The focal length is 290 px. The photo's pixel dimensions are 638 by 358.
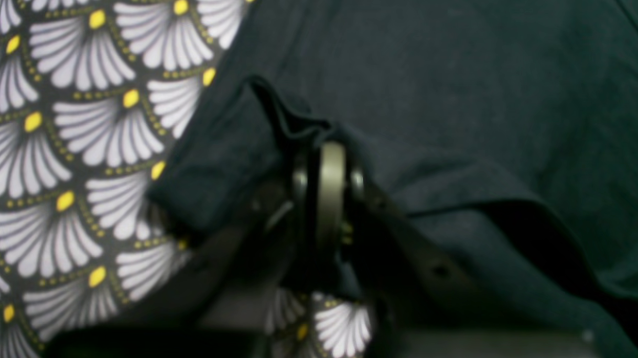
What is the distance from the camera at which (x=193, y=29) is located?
0.11m

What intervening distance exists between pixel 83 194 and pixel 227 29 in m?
0.08

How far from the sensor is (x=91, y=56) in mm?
96

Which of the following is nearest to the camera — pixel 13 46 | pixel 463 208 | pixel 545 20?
pixel 13 46

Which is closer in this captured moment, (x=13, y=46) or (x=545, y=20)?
(x=13, y=46)

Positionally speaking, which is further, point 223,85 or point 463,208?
point 463,208

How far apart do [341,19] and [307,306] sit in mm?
128

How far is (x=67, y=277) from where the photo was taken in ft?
0.30

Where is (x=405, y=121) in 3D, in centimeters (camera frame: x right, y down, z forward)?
(4.2, -2.8, 13.7)

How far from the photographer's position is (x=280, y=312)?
0.375 feet

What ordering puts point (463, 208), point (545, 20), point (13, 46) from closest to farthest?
point (13, 46), point (463, 208), point (545, 20)

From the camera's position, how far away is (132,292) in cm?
9.8

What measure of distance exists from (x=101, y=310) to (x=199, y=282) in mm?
64

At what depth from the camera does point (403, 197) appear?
0.13 m

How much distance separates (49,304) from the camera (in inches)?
3.54

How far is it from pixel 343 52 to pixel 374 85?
21 mm

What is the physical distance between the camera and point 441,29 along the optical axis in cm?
14.9

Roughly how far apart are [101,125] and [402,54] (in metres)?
0.13

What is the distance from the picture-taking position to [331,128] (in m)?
0.11

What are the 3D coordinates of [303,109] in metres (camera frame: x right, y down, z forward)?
(-0.006, -0.029, 0.118)

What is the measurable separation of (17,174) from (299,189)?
9.0cm

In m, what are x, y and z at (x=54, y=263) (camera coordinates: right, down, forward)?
(-0.086, 0.027, 0.091)

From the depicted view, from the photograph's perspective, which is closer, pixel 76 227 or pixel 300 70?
pixel 76 227
